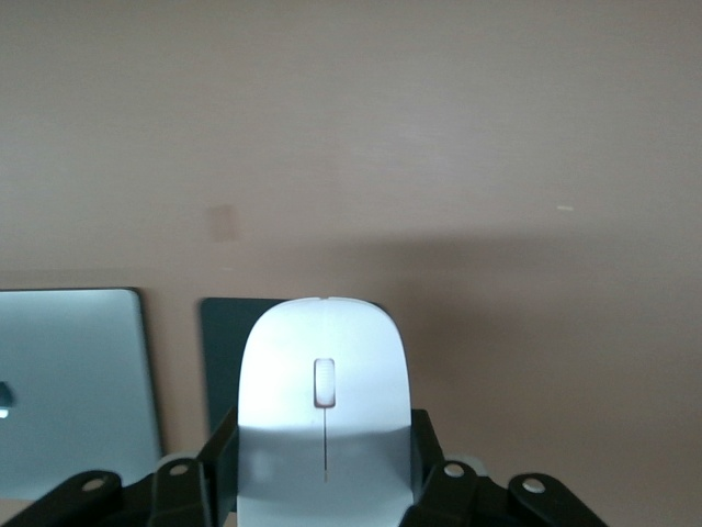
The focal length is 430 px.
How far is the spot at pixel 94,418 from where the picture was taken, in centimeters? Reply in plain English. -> Measured from the camera, the spot at pixel 94,418 is 39.2 cm away.
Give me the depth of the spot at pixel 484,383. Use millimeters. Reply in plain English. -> In this image, the depth of the spot at pixel 484,383 is roughly 339 mm.
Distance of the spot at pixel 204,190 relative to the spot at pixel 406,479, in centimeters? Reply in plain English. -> Going straight from the spot at pixel 406,479 to the spot at pixel 204,190 covers 28.4 cm.
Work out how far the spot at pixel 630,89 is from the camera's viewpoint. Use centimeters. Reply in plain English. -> The distance from the camera to the spot at pixel 630,89 is 28.6 cm.
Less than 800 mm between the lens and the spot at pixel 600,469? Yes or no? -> Yes
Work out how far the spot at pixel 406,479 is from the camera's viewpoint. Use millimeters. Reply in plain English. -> From the lens, the spot at pixel 406,479 is about 138 mm away.
